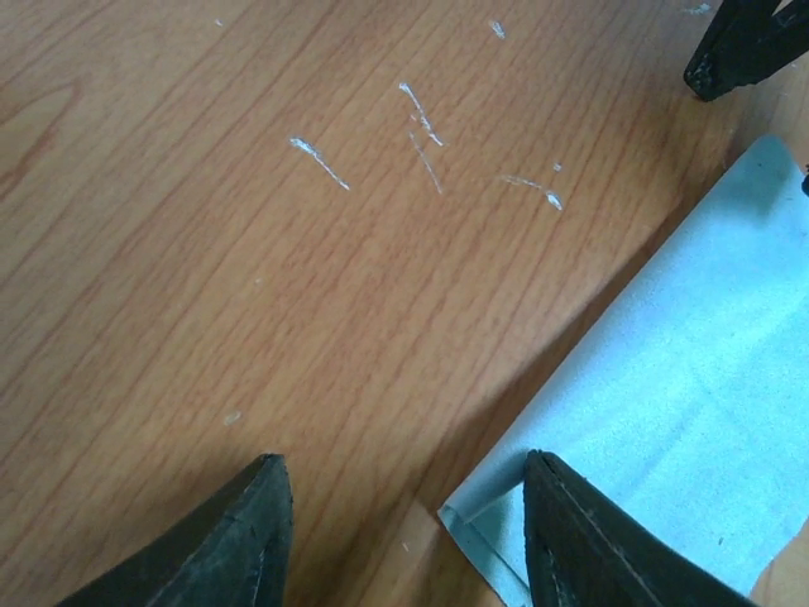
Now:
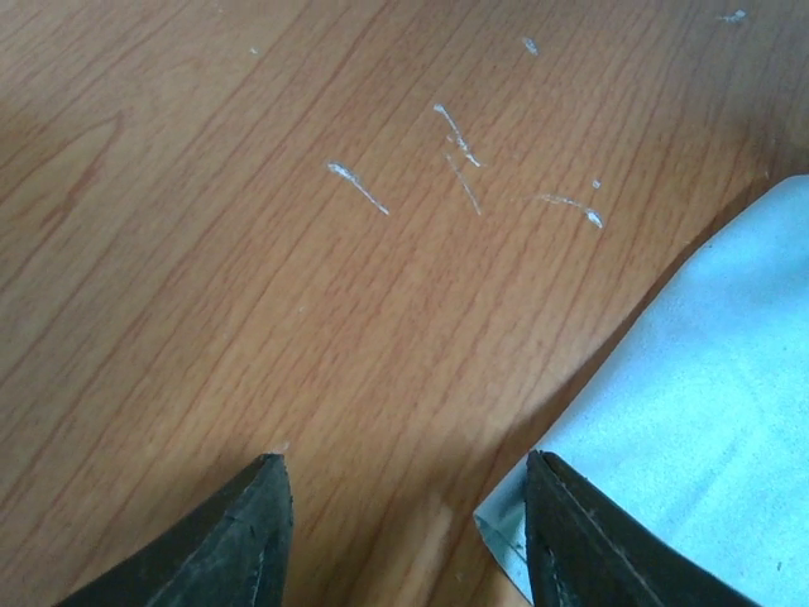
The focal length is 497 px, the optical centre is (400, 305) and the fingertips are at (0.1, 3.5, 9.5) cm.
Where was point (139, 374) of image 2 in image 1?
[89, 341]
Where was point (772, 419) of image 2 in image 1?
[722, 401]
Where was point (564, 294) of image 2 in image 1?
[521, 273]
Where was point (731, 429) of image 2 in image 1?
[679, 408]
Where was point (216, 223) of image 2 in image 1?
[174, 192]
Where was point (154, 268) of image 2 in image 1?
[109, 236]
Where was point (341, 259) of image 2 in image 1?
[300, 233]
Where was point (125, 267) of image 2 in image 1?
[79, 234]
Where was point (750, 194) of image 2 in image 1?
[706, 181]
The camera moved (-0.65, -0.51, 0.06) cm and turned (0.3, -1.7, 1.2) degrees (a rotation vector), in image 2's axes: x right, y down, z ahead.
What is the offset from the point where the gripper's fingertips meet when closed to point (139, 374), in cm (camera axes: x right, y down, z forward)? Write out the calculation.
Same point in image 1: (89, 341)
Lens distortion: small
With the camera's turn undone = (89, 341) rotated by (-0.3, 1.7, -1.2) degrees = (110, 349)
Disparity in x = 110 - 139 = -29 px
Pixels from centre = 110 - 400 = -290 px
Depth = (focal length · move right - pixels from centre · move ahead) / disparity = (497 · (-0.65) - (-290) · 0.06) / (-29) = (-323.05 - (-17.4)) / (-29) = -305.65 / (-29) = 10.5 cm
Right of the camera = (x - centre x) · depth / focal length = (139 - 400) · 10.5 / 497 = -5.5 cm
Down from the camera = (y - centre y) · depth / focal length = (374 - 305) · 10.5 / 497 = 1.5 cm
From the fingertips = (right, down, depth) - fingertips = (-5.5, 1.5, 10.5) - (0.1, 3.5, 9.5) = (-5.6, -2.0, 1.0) cm
Would the fingertips close on that exact spot? no
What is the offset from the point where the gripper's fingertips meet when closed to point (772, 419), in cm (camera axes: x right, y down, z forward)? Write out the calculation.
Same point in image 1: (722, 401)
Lens distortion: too large to triangulate
Estimated depth ≈ 11.4 cm
Right of the camera ≈ 8.7 cm
Down from the camera ≈ 2.7 cm
From the fingertips = (right, down, depth) - fingertips = (8.7, 2.7, 11.4) - (0.1, 3.5, 9.5) = (8.6, -0.8, 1.9) cm
Would the fingertips close on that exact spot? no
